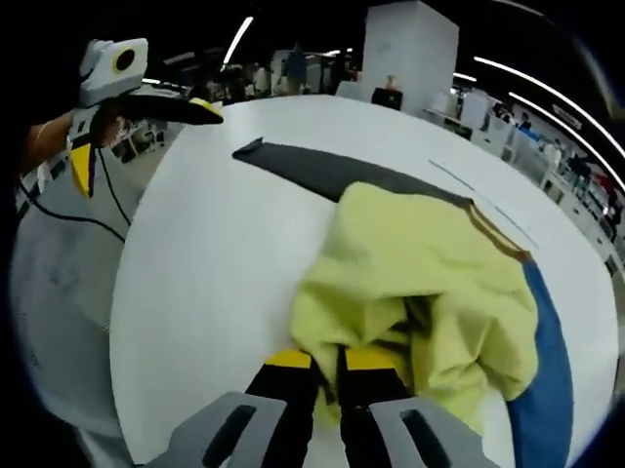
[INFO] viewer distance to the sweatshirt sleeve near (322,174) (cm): 28.6
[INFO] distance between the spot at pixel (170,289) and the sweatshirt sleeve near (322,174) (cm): 24.4
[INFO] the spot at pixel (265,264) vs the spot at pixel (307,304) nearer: spot at pixel (307,304)
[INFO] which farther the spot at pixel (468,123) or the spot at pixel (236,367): spot at pixel (468,123)
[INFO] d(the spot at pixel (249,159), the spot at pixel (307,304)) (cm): 31.9
